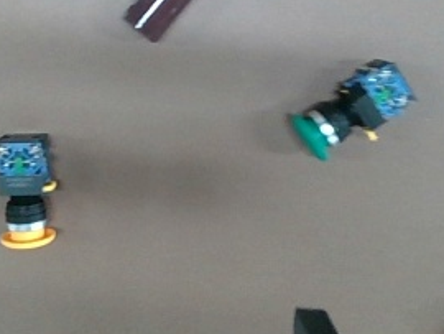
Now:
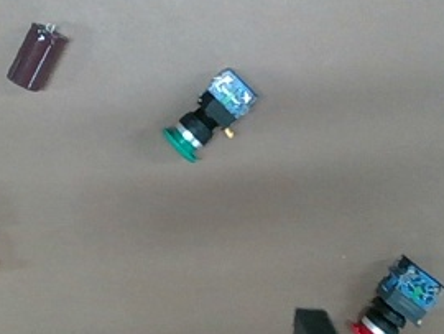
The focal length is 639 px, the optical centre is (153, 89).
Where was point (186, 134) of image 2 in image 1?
[325, 127]
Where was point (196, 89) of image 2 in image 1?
[336, 76]
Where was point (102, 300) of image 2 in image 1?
[172, 292]
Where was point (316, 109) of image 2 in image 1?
out of view
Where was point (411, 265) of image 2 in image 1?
out of view
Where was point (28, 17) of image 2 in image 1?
out of view
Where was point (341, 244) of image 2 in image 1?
out of view
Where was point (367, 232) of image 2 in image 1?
out of view
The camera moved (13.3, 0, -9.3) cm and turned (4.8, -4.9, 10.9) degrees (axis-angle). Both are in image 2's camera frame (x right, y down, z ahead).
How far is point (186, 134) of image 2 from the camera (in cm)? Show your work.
Match in image 1: (325, 127)
Lens distortion: small
Corrected for the turn = (325, 127) rotated by (-4.8, 4.9, -10.9) degrees = (396, 143)
Parallax in x = 396 − 186 = 210 px
Pixels from centre = 396 − 153 = 243 px
Depth = (focal length × move right − pixels from centre × move ahead) ÷ parallax = (639 × 13.3 − 243 × (-9.3)) ÷ 210 = (8498.7 − (-2259.9)) ÷ 210 = 10758.6 ÷ 210 = 51.2 cm
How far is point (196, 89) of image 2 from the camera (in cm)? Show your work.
Match in image 1: (336, 76)
Lens distortion: small
Corrected for the turn = (336, 76) rotated by (-4.8, 4.9, -10.9) degrees = (396, 89)
Parallax in x = 396 − 196 = 200 px
Pixels from centre = 396 − 153 = 243 px
Depth = (focal length × move right − pixels from centre × move ahead) ÷ parallax = (639 × 13.3 − 243 × (-9.3)) ÷ 200 = (8498.7 − (-2259.9)) ÷ 200 = 10758.6 ÷ 200 = 53.8 cm
